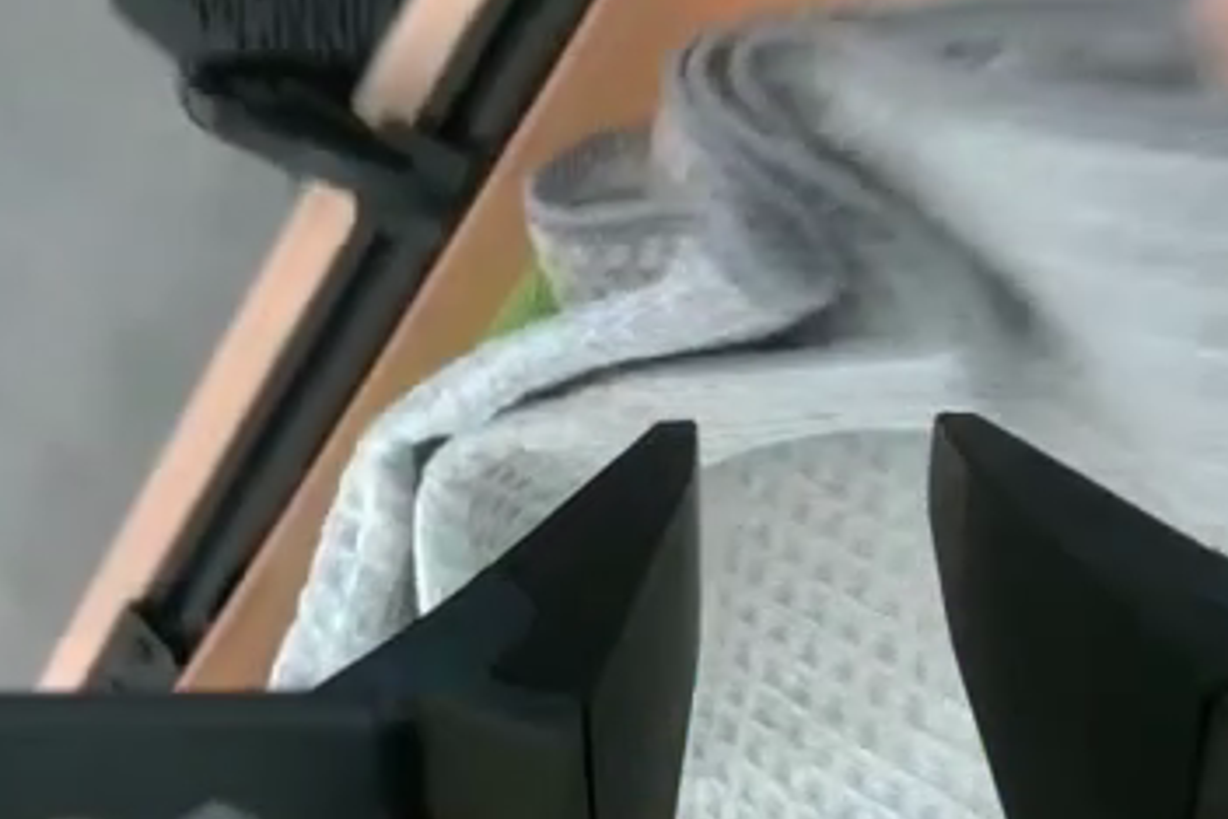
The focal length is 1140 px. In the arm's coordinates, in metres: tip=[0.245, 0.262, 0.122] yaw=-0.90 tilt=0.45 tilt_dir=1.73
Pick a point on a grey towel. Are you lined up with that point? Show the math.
Grey towel: pixel (977, 295)
Where the gripper would land: (927, 356)
Error right in the picture ≈ 0.006 m
Error up in the picture ≈ 0.009 m
Picture right, in the arm's axes = (cos(yaw), sin(yaw)) = (cos(-0.90), sin(-0.90)) = (0.622, -0.783)
Picture up, in the arm's axes = (-sin(yaw), cos(yaw)) = (0.783, 0.622)
Move = error right × picture right + error up × picture up = 0.006 × (0.622, -0.783) + 0.009 × (0.783, 0.622) = (0.011, 0.001) m
Goal = tip + move = (0.245, 0.262) + (0.011, 0.001) = (0.256, 0.263) m
Length of the move = √(0.011² + 0.001²) = 0.011 m
Lined up (within 0.02 m)? 0.011 < 0.02, so yes
